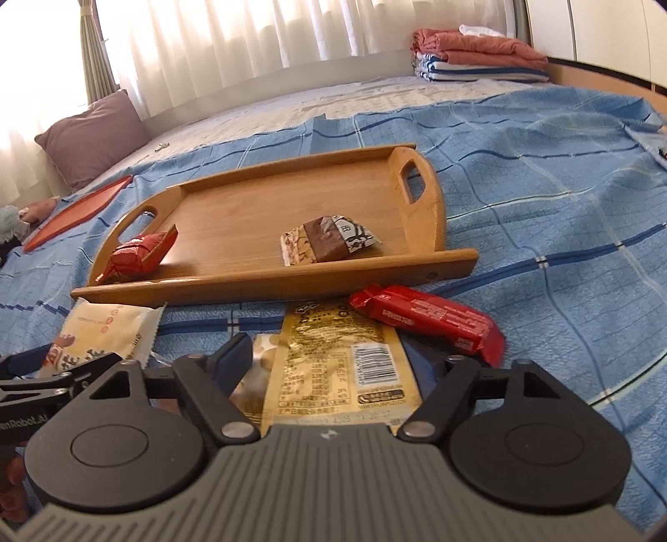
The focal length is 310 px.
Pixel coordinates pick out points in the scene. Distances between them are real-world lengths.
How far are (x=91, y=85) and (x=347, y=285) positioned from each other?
6.140 feet

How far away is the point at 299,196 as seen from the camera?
33.0cm

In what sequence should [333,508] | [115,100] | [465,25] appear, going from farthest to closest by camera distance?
[115,100] → [465,25] → [333,508]

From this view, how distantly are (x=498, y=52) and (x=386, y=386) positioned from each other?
52.70 inches

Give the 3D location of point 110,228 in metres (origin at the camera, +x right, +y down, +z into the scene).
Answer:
(-0.352, -0.060, 0.407)

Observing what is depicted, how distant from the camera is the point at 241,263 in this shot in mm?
253

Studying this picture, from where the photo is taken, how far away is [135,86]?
1.305 meters

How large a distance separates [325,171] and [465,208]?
0.597 ft

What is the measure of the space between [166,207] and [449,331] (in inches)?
15.30

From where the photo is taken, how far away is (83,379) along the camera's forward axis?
12.3cm

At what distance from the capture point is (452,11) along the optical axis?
108.6 centimetres

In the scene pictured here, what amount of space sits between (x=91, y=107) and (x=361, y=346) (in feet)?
5.617

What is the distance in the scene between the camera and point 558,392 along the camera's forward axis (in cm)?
6.1

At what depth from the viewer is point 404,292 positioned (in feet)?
0.581

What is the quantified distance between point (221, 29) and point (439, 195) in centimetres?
160.1

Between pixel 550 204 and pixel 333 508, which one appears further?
pixel 550 204

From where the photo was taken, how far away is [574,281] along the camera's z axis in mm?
166

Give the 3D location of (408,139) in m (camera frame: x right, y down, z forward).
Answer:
(0.122, -0.195, 0.444)

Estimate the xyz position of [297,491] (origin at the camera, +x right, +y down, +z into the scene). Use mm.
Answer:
(-5, 36, 41)

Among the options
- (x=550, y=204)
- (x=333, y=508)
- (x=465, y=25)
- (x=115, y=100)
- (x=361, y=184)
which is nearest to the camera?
(x=333, y=508)

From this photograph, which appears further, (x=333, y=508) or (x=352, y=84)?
(x=352, y=84)

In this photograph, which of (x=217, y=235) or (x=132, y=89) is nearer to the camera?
(x=217, y=235)

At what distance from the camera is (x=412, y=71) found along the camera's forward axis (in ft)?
4.324
